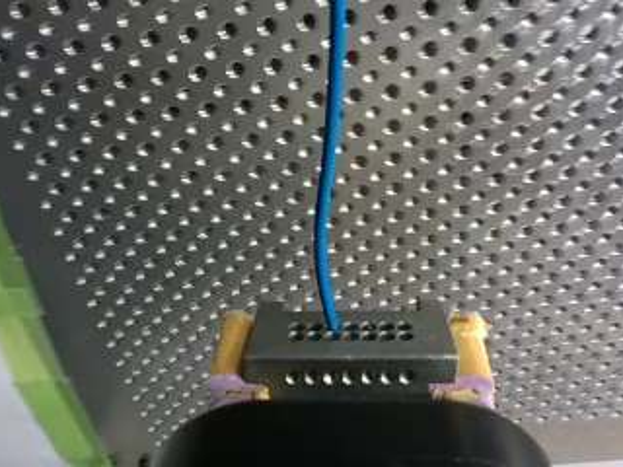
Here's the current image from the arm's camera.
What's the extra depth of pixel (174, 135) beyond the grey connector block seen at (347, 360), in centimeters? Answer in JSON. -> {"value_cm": 22.7}
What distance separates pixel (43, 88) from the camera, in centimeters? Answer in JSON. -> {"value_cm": 32.5}
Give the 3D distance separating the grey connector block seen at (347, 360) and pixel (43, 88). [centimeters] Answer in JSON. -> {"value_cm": 28.1}
